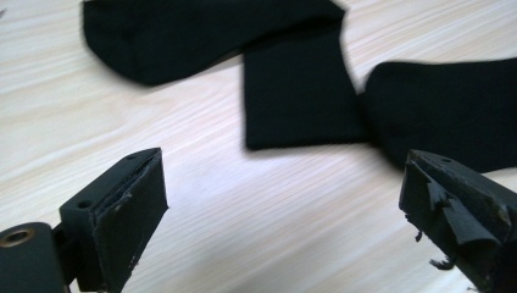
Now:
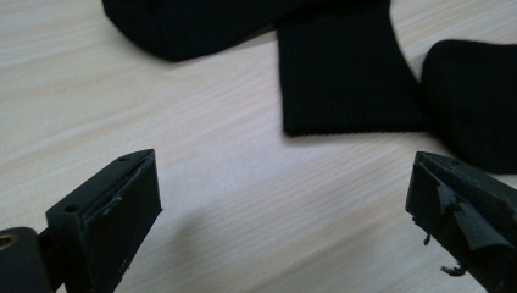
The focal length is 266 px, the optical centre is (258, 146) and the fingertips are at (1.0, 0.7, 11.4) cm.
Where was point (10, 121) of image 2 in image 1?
[0, 146]
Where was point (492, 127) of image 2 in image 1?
[422, 138]
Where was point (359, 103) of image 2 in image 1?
[311, 119]
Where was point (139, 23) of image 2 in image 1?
[117, 52]
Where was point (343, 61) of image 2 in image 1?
[298, 82]
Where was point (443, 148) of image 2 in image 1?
[383, 157]
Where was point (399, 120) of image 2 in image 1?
[344, 134]
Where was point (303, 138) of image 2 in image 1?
[262, 152]
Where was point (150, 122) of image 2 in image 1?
[128, 143]
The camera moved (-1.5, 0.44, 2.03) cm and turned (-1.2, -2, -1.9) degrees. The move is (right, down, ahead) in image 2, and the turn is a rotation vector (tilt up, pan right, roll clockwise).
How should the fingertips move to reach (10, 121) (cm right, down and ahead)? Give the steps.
Same point in image 1: (0, 146)
Lens distortion: small
With the camera's turn undone = (0, 146) rotated by (1.2, 2, 1.9) degrees = (18, 132)
Shift in y = 132 - 121 = 11 px
Pixels from centre = 132 - 146 = -14 px
Depth = (focal length × move down - pixels from centre × move ahead) / shift = (266 × 0.44 - (-14) × 2.03) / 11 = (117.04 - (-28.42)) / 11 = 145.46 / 11 = 13.2 cm
Right of the camera ≈ -12.5 cm
Down from the camera ≈ -1.3 cm
From the fingertips = (right, down, depth) - fingertips = (-12.5, -1.3, 13.2) - (1.0, 0.7, 11.4) = (-13.5, -2.0, 1.8) cm
Is that point where the fingertips would close? no
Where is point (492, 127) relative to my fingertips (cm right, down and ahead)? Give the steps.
Same point in image 1: (422, 138)
Lens distortion: small
With the camera's turn undone = (422, 138) rotated by (1.2, 2, 1.9) degrees = (435, 138)
Shift in x = 435 - 492 = -57 px
Pixels from centre = 435 - 258 = 177 px
Depth = (focal length × move right - pixels from centre × move ahead) / shift = (266 × (-1.5) - 177 × 2.03) / (-57) = (-399 - 359.31) / (-57) = -758.31 / (-57) = 13.3 cm
Right of the camera = (x - centre x) × depth / focal length = (492 - 258) × 13.3 / 266 = 11.7 cm
Down from the camera = (y - centre y) × depth / focal length = (127 - 146) × 13.3 / 266 = -1.0 cm
From the fingertips = (right, down, depth) - fingertips = (11.7, -1.0, 13.3) - (1.0, 0.7, 11.4) = (10.7, -1.7, 1.9) cm
Is that point where the fingertips would close? no
